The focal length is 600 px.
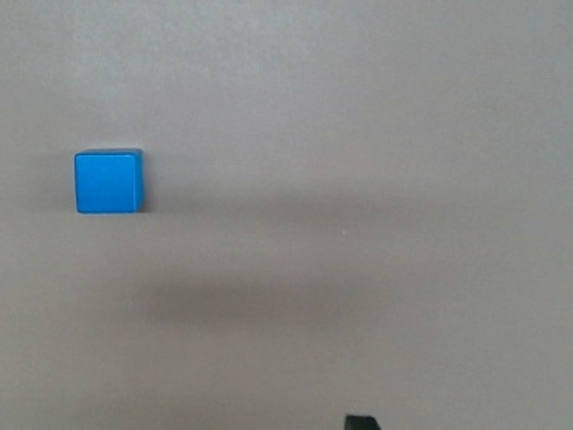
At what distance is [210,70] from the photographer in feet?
1.69

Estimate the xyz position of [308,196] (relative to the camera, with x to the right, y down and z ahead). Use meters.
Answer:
(0.018, -0.017, 0.546)

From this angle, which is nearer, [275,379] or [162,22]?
[162,22]

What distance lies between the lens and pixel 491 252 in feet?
1.89

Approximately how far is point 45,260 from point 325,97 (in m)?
0.29

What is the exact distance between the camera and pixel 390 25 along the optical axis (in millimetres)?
524

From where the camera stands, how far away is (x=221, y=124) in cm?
52.4

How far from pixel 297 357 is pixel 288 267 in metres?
0.09

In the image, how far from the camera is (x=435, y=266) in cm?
57.2

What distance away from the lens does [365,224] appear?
0.56 meters

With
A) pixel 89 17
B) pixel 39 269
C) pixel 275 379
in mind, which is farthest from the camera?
pixel 275 379

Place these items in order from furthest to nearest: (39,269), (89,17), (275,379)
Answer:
(275,379) → (39,269) → (89,17)

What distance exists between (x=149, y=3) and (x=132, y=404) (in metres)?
0.37

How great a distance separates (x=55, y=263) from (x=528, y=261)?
1.428 ft

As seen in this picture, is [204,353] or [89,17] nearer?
[89,17]

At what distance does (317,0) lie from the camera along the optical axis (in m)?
0.51

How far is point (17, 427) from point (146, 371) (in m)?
0.14

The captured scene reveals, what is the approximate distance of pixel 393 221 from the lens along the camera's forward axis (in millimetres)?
559

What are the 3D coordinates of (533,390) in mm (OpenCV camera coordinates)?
(234, 168, 608)

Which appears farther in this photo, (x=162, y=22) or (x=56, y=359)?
(x=56, y=359)

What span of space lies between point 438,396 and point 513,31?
34.0 centimetres

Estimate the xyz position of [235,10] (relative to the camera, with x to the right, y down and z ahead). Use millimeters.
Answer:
(-44, -174, 507)

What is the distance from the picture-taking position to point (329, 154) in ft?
1.77
